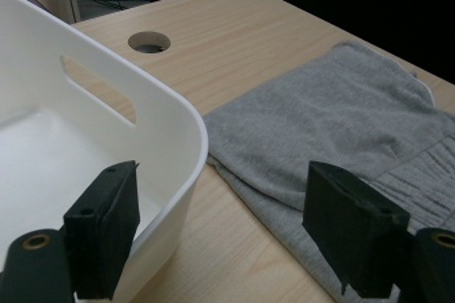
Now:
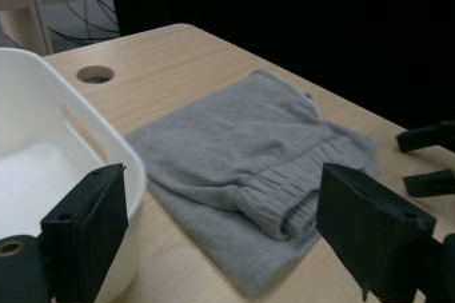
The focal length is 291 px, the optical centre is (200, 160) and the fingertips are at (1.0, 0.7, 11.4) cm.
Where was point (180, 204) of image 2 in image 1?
[275, 211]
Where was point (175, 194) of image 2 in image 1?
[269, 198]
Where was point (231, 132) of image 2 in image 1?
[323, 120]
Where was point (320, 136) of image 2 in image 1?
[442, 131]
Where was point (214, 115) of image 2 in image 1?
[300, 97]
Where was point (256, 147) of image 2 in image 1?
[360, 141]
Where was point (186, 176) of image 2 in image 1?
[280, 176]
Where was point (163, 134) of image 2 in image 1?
[243, 119]
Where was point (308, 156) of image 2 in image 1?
[429, 156]
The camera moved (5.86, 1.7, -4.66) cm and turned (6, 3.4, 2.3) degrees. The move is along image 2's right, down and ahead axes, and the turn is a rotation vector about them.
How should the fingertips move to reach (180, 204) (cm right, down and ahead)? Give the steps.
Match in image 1: (275, 211)
Lens distortion: small
With the camera's turn undone = (275, 211) rotated by (-6, -3.4, -2.3) degrees = (261, 239)
Parallax in x = 261 − 180 = 81 px
Pixels from centre = 261 − 200 = 61 px
Depth = (focal length × move right − pixels from centre × move ahead) ÷ parallax = (291 × 5.86 − 61 × (-4.66)) ÷ 81 = (1705.26 − (-284.26)) ÷ 81 = 1989.52 ÷ 81 = 24.6 cm
Right of the camera = (x − centre x) × depth ÷ focal length = (180 − 200) × 24.6 ÷ 291 = -1.7 cm
Down from the camera = (y − centre y) × depth ÷ focal length = (204 − 160) × 24.6 ÷ 291 = 3.7 cm
From the fingertips = (right, down, depth) − fingertips = (-1.7, 3.7, 24.6) − (1.0, 0.7, 11.4) = (-2.7, 3.0, 13.2) cm
Is that point where the fingertips would close? no
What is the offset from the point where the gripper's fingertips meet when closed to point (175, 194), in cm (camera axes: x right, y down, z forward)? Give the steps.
Match in image 1: (269, 198)
Lens distortion: small
With the camera's turn undone = (269, 198) rotated by (-6, -3.4, -2.3) degrees = (254, 226)
Parallax in x = 254 − 175 = 79 px
Pixels from centre = 254 − 200 = 54 px
Depth = (focal length × move right − pixels from centre × move ahead) ÷ parallax = (291 × 5.86 − 54 × (-4.66)) ÷ 79 = (1705.26 − (-251.64)) ÷ 79 = 1956.9 ÷ 79 = 24.8 cm
Right of the camera = (x − centre x) × depth ÷ focal length = (175 − 200) × 24.8 ÷ 291 = -2.1 cm
Down from the camera = (y − centre y) × depth ÷ focal length = (194 − 160) × 24.8 ÷ 291 = 2.9 cm
From the fingertips = (right, down, depth) − fingertips = (-2.1, 2.9, 24.8) − (1.0, 0.7, 11.4) = (-3.1, 2.2, 13.4) cm
Is that point where the fingertips would close? no
